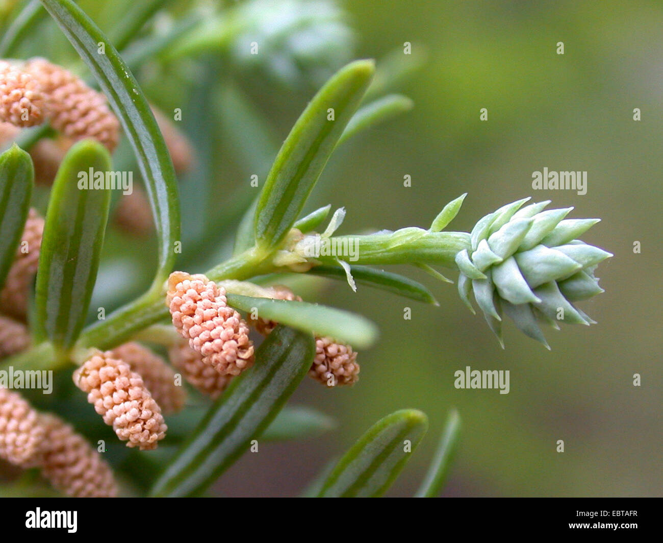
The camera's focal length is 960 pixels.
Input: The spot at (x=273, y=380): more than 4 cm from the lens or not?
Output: yes
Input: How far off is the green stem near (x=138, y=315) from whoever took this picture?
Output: 7.4 cm
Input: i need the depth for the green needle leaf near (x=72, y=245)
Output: 6.9 cm
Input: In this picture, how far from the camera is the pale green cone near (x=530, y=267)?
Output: 6.6 cm
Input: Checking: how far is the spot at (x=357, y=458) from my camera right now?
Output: 7.6 cm
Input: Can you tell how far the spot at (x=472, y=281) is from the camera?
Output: 6.8 cm
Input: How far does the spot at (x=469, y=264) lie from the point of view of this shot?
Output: 6.7 cm
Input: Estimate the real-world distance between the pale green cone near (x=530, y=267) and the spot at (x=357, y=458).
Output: 2.1 cm
